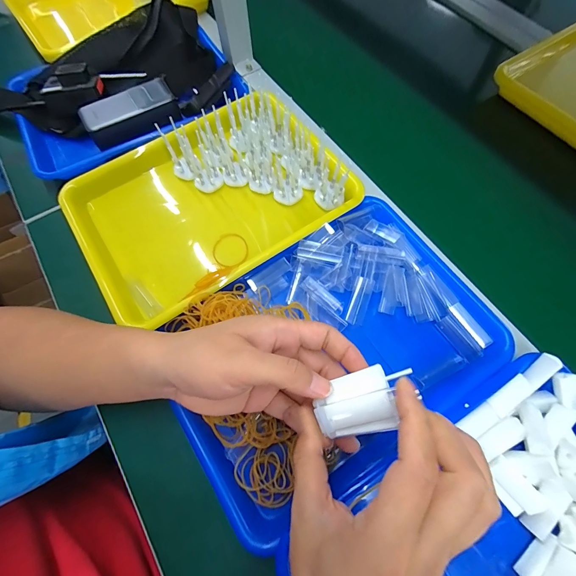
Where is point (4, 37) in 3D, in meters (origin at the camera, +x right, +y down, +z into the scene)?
(-0.567, -0.501, 0.626)

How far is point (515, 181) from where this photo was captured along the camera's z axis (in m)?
0.582

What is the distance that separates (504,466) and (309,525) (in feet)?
0.657

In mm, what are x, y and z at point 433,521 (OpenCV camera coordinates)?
(79, 126, 170)

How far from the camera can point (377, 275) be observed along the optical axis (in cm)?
37.1

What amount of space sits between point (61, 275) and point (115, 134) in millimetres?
213

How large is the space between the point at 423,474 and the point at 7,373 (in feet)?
1.124

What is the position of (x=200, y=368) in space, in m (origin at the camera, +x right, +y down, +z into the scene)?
(-0.062, 0.057, 0.223)

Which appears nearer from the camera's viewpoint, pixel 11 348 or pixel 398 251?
pixel 11 348

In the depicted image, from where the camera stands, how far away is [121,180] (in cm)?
43.8

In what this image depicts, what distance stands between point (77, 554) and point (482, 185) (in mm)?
787

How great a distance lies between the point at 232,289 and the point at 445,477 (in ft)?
0.856

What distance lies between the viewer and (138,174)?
1.448ft

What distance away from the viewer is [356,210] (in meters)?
0.389

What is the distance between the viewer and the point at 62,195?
41.5 centimetres

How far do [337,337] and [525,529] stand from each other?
0.244 metres

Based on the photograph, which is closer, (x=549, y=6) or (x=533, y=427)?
(x=533, y=427)

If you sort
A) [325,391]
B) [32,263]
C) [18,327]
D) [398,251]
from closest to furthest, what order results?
[325,391], [18,327], [398,251], [32,263]

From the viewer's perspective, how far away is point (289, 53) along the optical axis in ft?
2.128

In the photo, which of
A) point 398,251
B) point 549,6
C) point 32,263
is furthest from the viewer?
point 549,6

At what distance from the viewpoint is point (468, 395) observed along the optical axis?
30.5 cm

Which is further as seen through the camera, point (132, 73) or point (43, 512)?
point (132, 73)

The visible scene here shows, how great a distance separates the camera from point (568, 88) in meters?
0.501
